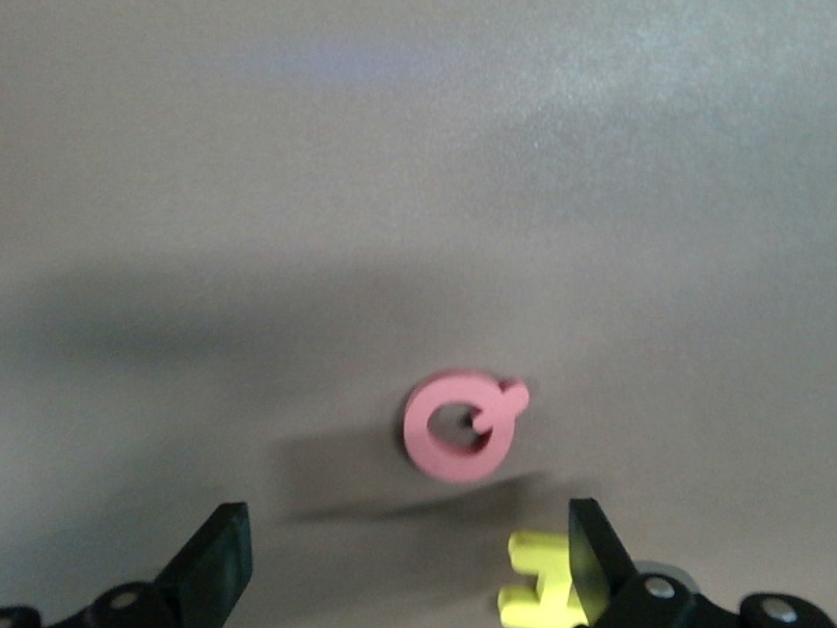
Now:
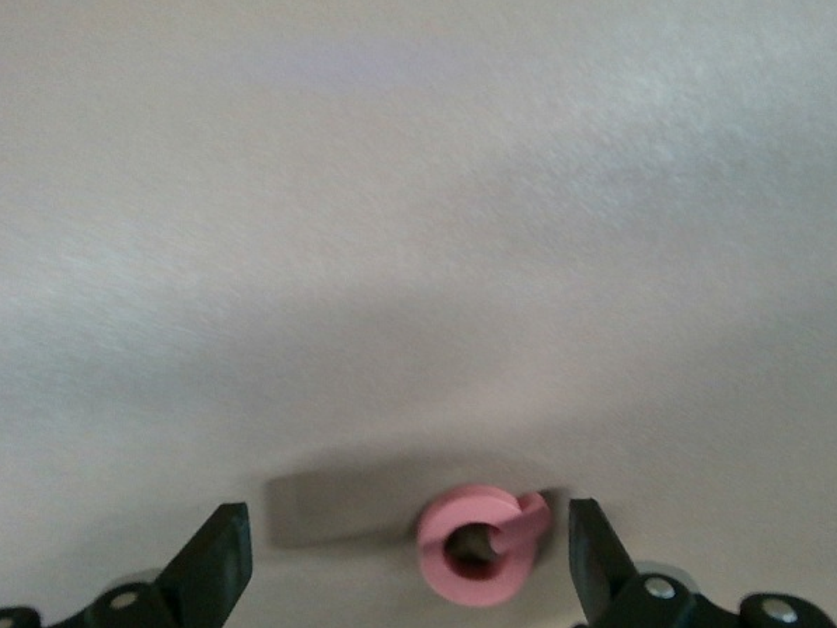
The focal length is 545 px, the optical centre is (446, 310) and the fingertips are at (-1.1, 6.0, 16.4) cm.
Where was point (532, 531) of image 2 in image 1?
[512, 411]
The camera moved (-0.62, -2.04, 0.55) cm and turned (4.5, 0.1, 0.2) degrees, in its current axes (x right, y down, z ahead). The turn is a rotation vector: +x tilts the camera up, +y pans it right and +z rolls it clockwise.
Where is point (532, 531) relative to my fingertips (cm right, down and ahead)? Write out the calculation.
Same point in image 1: (512, 411)
Lens distortion: small
Without the rotation = (512, 411) rotated by (-4.5, -0.1, -0.2) degrees = (513, 456)
Disparity in y = 456 - 531 = -75 px
Pixels from centre = 456 - 310 = 146 px
Depth = (focal length * move down - pixels from centre * move ahead) / disparity = (545 * (-2.04) - 146 * 0.55) / (-75) = (-1111.8 - 80.3) / (-75) = -1192.1 / (-75) = 15.9 cm
Right of the camera = (x - centre x) * depth / focal length = (532 - 446) * 15.9 / 545 = 2.5 cm
Down from the camera = (y - centre y) * depth / focal length = (531 - 310) * 15.9 / 545 = 6.4 cm
Offset = (right, down, depth) - fingertips = (2.5, 6.4, 15.9) - (-1.1, 6.0, 16.4) = (3.6, 0.4, -0.5) cm
Between the fingers? maybe
